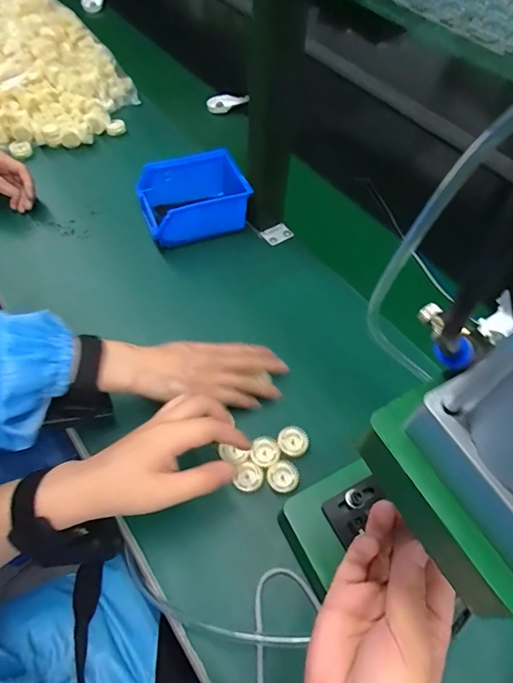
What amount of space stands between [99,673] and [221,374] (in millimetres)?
342

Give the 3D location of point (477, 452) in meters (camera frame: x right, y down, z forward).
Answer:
(0.086, 0.043, 0.169)

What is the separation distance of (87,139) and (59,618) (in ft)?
2.266

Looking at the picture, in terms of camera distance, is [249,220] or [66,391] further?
[249,220]

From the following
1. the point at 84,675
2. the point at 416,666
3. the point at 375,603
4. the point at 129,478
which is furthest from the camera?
the point at 84,675

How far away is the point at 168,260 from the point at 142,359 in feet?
0.733

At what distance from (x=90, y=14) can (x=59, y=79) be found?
44.6cm

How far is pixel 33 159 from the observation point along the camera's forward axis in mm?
696

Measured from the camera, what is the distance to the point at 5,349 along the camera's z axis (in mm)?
359

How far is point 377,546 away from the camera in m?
0.291

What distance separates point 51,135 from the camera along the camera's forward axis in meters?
0.697

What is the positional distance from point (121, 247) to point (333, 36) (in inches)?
52.30

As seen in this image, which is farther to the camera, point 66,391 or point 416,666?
point 66,391

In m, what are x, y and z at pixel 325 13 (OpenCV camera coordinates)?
(0.220, -1.041, 1.393)

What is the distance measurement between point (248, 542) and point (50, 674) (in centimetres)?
25.1

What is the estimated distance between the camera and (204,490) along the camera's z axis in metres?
0.361

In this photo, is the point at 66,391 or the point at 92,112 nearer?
the point at 66,391

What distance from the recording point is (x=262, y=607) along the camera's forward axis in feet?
1.262

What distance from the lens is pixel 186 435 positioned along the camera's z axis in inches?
14.10

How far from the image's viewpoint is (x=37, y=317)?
1.275 feet

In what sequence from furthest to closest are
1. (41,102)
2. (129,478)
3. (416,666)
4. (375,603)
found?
(41,102) → (129,478) → (375,603) → (416,666)

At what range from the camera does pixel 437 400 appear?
0.181 m

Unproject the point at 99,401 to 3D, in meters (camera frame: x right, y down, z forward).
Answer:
(-0.153, 0.058, 0.425)
